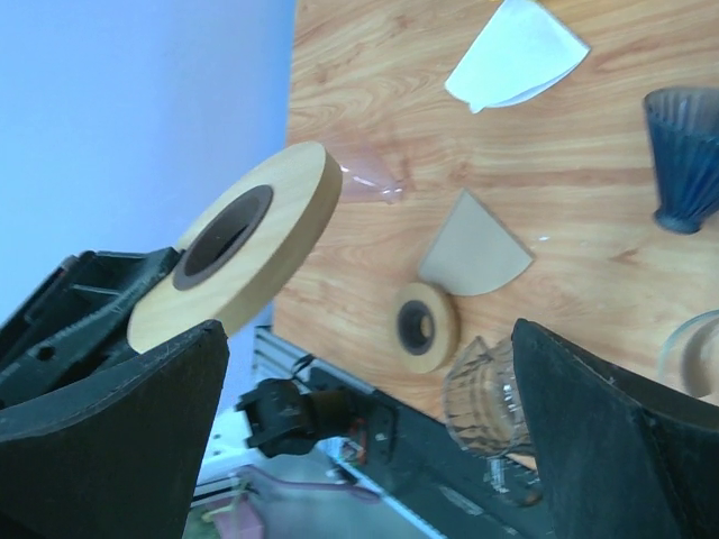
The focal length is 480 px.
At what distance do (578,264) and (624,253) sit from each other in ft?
0.130

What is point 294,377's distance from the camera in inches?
30.16

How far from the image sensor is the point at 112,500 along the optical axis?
0.080m

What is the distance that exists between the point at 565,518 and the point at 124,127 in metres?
0.789

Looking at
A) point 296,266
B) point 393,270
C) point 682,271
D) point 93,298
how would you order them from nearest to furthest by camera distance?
point 296,266 → point 93,298 → point 682,271 → point 393,270

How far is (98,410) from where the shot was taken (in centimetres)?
7.7

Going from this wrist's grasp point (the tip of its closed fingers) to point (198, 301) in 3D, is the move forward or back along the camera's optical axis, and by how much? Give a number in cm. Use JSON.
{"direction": "forward", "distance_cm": 3.7}

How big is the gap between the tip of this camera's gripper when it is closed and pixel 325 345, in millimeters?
589

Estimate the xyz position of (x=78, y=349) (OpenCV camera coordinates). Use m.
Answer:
(-0.140, 0.040, 0.242)

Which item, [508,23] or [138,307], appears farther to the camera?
[508,23]

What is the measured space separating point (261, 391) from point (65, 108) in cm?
48.8

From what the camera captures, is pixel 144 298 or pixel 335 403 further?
pixel 335 403

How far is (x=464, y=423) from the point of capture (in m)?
0.403

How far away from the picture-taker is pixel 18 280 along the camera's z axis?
680 millimetres

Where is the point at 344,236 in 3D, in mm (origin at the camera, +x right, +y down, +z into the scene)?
(-21, -47, 690)

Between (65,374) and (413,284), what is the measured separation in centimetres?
36.0

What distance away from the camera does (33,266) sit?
2.256 feet

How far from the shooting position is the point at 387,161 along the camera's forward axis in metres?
0.615

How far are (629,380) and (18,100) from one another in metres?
0.799

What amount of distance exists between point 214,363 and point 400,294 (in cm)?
43.3

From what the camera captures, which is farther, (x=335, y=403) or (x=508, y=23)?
(x=335, y=403)

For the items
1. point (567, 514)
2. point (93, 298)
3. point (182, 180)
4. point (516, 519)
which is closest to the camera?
point (567, 514)

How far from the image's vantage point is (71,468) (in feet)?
0.228

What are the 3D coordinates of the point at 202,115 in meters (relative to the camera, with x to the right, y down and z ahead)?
(-0.255, -0.252, 0.790)

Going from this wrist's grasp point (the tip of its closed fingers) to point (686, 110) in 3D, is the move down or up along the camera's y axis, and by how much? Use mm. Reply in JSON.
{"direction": "up", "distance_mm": 117}

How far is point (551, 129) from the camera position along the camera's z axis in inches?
16.84

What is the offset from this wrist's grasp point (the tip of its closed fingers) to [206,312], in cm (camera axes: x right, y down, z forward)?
(-5.3, -0.1, 2.7)
